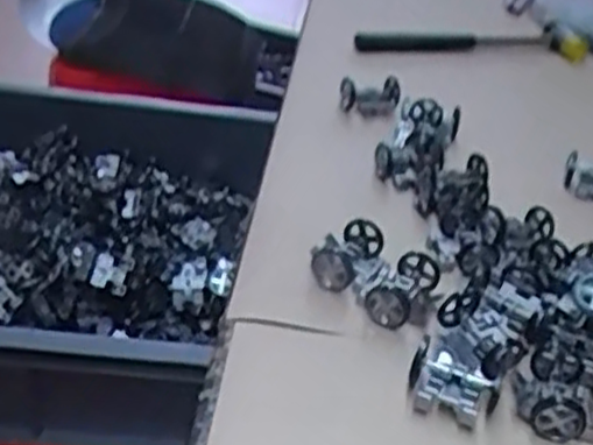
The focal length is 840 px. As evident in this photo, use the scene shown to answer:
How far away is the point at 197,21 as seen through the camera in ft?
4.566

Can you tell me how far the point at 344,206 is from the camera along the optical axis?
62.7 centimetres

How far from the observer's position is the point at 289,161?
0.692 meters

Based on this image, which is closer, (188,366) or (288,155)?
(188,366)

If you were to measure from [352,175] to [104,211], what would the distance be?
0.998 feet

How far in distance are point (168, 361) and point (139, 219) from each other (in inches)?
9.85

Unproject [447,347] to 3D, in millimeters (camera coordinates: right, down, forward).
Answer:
(84, 69, 461)

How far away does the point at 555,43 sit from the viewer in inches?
35.93

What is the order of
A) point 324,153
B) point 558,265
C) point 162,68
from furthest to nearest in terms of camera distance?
point 162,68 > point 324,153 > point 558,265

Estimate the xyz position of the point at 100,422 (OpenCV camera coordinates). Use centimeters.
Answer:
(-16.1, 16.5, 70.0)

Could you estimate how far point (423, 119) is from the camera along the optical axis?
67.2 cm

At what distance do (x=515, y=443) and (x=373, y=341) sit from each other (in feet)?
0.315

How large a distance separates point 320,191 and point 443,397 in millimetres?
258

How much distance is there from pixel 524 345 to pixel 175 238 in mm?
419

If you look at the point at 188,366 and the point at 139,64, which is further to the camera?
the point at 139,64

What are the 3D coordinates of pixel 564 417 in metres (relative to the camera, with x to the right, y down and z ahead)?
(0.134, 0.098, 0.415)

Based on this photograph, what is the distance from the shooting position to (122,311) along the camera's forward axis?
29.54 inches

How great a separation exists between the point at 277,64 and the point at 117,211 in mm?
1446

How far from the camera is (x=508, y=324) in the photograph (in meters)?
0.481

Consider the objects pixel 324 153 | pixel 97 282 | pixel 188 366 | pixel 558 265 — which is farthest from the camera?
pixel 97 282

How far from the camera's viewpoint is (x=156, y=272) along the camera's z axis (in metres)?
0.776

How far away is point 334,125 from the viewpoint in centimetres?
69.4

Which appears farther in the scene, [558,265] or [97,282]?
[97,282]
